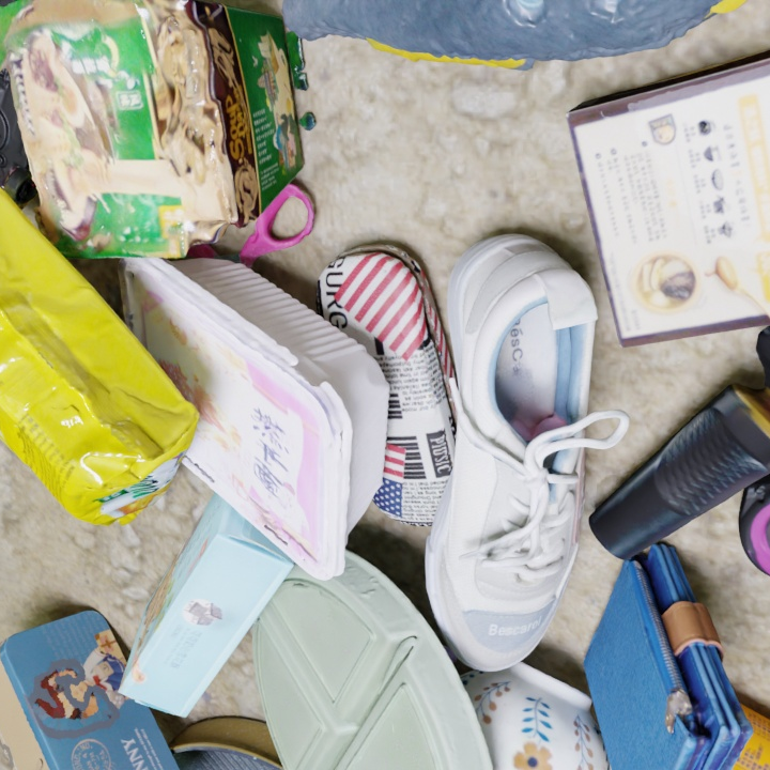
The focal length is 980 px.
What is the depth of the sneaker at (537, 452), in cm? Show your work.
Edges: (526, 235), (488, 672)
Physical size across the line of sight ≈ 22.0 cm
Apparent size = √((526 - 488)² + (672 - 235)²) = 439 px
Depth = focal length × physical size / apparent size = 980 × 22.0 / 439 = 49.1 cm
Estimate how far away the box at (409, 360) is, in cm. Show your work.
Edges: (352, 248), (430, 525)
Physical size across the line of sight ≈ 15.9 cm
Apparent size = √((430 - 352)² + (525 - 248)²) = 288 px
Depth = focal length × physical size / apparent size = 980 × 15.9 / 288 = 54.1 cm
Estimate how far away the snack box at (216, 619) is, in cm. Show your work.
Edges: (255, 527), (138, 703)
Physical size across the line of sight ≈ 13.4 cm
Apparent size = √((255 - 138)² + (703 - 527)²) = 211 px
Depth = focal length × physical size / apparent size = 980 × 13.4 / 211 = 62.2 cm
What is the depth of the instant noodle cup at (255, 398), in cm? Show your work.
Edges: (121, 262), (377, 490)
Physical size across the line of sight ≈ 18.4 cm
Apparent size = √((377 - 121)² + (490 - 262)²) = 343 px
Depth = focal length × physical size / apparent size = 980 × 18.4 / 343 = 52.6 cm
